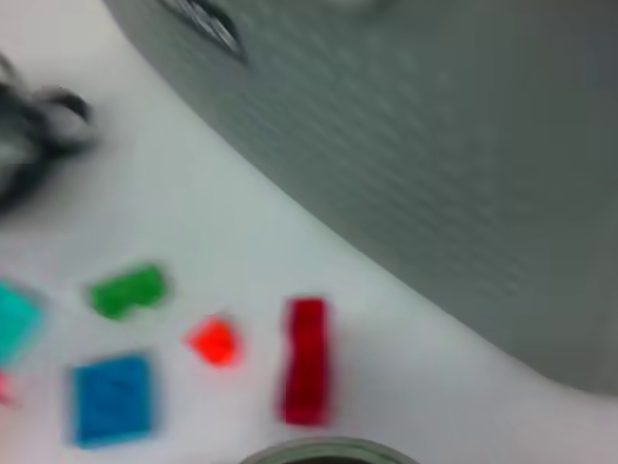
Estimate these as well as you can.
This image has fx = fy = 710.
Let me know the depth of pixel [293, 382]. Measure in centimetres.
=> 26.8
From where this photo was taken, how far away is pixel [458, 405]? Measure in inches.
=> 10.3
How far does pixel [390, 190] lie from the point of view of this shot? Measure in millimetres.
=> 219
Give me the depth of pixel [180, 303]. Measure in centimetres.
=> 30.4
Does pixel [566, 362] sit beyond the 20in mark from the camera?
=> Nope
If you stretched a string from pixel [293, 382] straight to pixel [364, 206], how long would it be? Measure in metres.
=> 0.073
